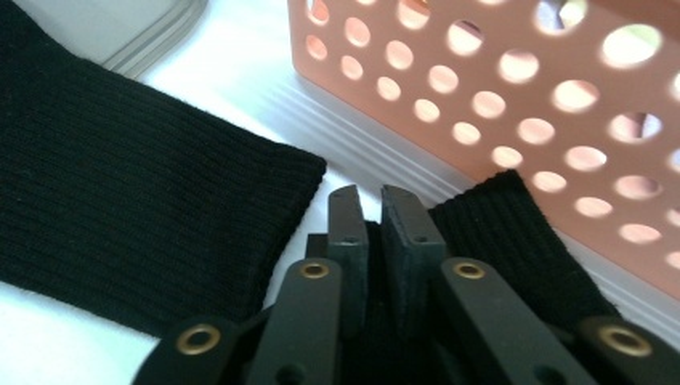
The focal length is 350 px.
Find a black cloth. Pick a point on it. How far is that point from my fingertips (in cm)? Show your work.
Where the fingertips would meet: at (366, 212), depth ≈ 11.2 cm
Black cloth: at (154, 201), depth ≈ 11.1 cm
Forward = object depth - fingertip depth = 11.1 - 11.2 = -0.1 cm
Right of the fingertips ≈ -6.8 cm
Down from the fingertips ≈ -0.4 cm
Straight-line distance = √(forward² + right² + down²) = √((-0.1)² + (-6.8)² + (-0.4)²) = 6.8 cm
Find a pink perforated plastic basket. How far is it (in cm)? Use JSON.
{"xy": [528, 85], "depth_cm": 8.8}
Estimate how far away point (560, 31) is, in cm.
7.4
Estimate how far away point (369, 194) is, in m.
0.13
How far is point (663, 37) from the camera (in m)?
0.06
